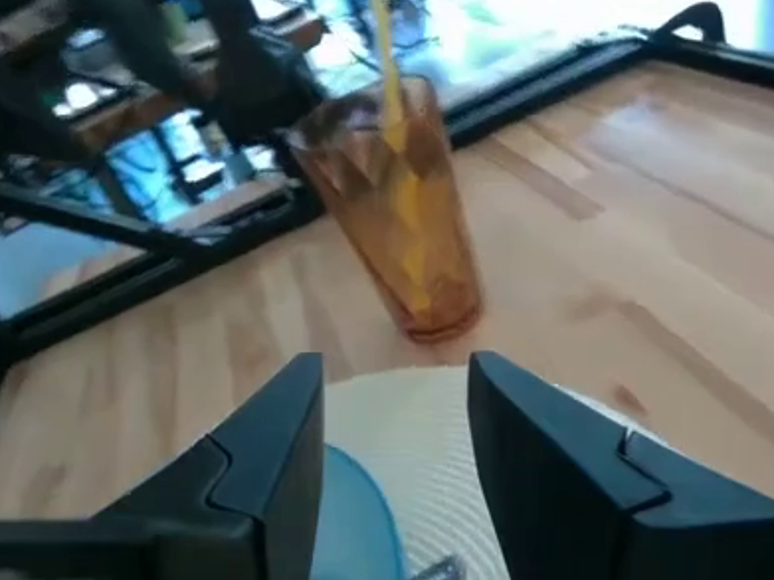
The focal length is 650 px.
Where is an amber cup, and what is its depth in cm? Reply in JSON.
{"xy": [385, 185], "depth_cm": 35.8}
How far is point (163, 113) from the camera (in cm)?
157.3
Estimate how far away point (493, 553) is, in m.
0.295
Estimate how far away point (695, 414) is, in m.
0.313
